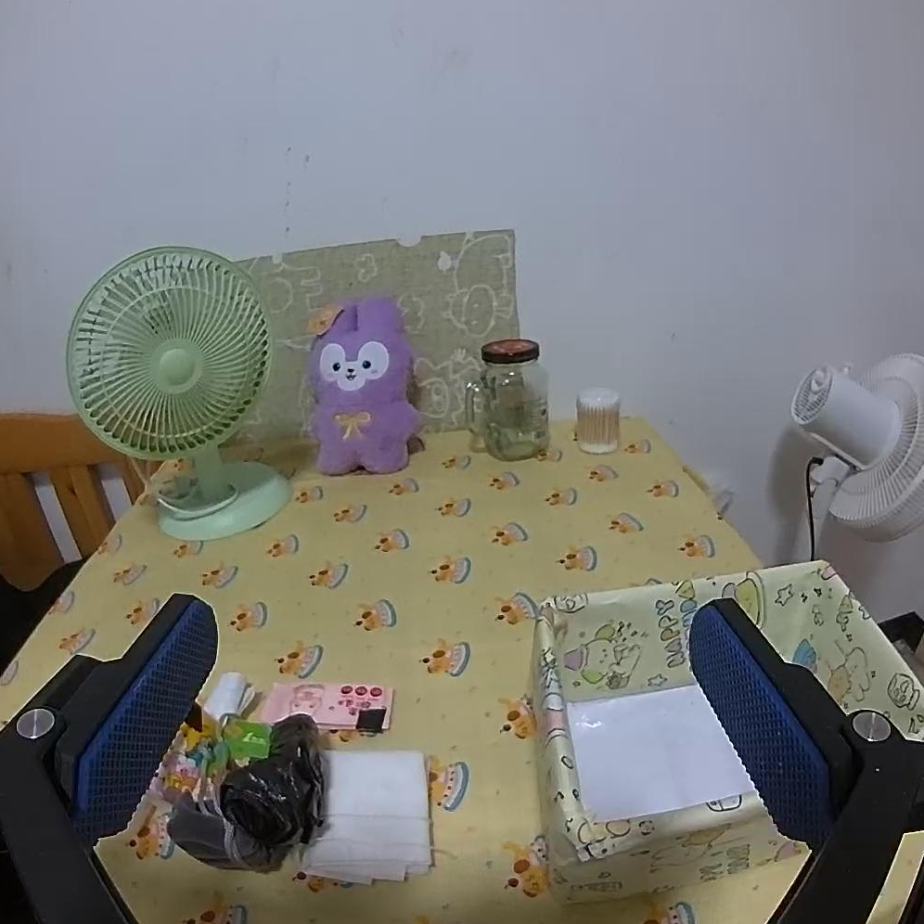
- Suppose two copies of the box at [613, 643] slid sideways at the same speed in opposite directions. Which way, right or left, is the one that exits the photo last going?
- left
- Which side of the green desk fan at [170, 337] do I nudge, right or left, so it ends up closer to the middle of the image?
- left
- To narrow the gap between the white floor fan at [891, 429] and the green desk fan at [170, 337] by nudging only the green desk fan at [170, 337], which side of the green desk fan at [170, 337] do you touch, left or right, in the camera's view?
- left
